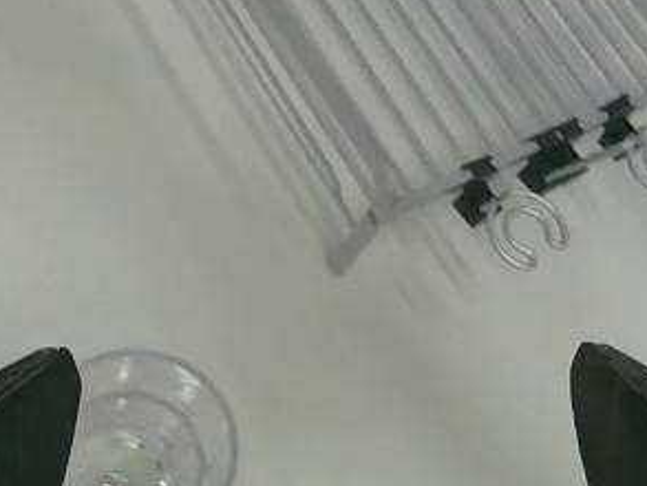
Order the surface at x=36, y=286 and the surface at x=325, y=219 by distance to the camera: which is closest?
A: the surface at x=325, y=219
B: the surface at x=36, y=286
B: the surface at x=36, y=286
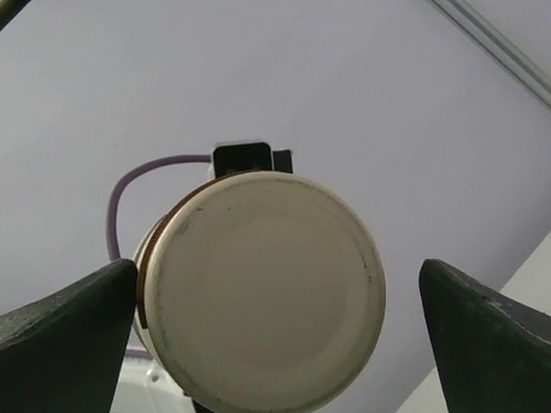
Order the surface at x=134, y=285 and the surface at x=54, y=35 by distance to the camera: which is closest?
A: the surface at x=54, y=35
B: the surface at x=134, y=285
B: the surface at x=134, y=285
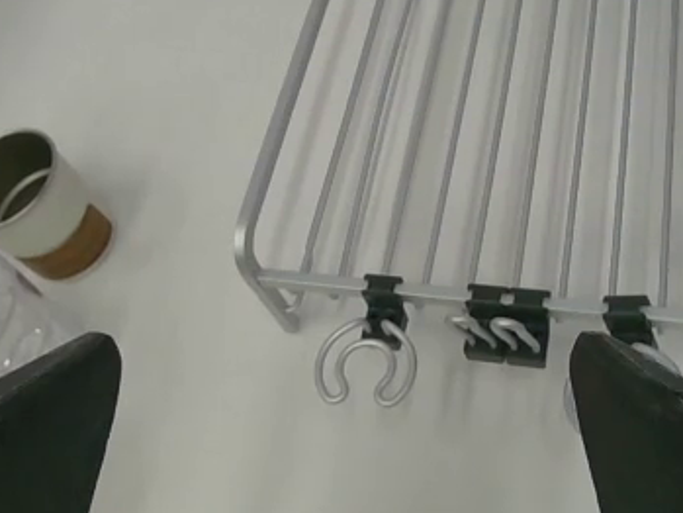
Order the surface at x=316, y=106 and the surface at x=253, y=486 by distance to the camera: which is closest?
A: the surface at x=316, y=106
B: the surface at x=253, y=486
B: the surface at x=253, y=486
